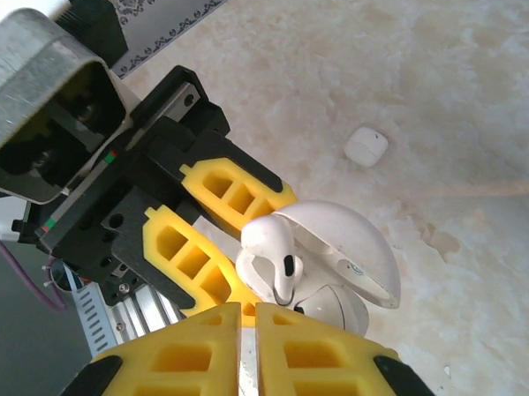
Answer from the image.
**Would a straight approach by the gripper come within 1 inch of the earbud @ (273,250)?
Options: No | Yes**
Yes

**What lateral direction in this image must the open case @ (352,250) travel to become aligned with the gripper?
Options: left | right**
left

